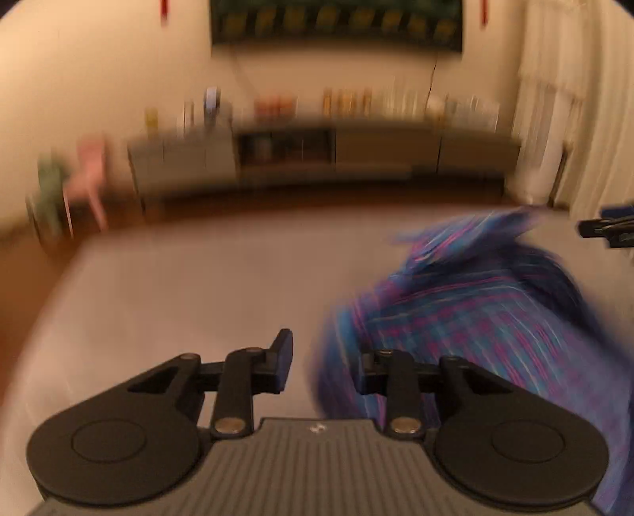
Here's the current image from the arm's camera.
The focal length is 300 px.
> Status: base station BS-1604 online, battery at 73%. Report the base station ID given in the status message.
The base station ID is BS-1604.
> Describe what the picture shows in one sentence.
A black and grey gripper faces a pale surface with a blurred plaid cloth on it, in a room with a long low cabinet along the far wall and two small chairs at the left.
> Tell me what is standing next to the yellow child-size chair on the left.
The chair there is pink rather than yellow, and a green one stands next to it.
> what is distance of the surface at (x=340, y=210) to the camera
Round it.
Close to 1.51 m.
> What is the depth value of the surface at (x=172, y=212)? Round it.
Roughly 1.64 m from the viewpoint.
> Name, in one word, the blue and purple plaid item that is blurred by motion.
Cloth
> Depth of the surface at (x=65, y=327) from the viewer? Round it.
0.34 m, roughly.
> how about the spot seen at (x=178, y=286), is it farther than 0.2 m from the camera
Yes
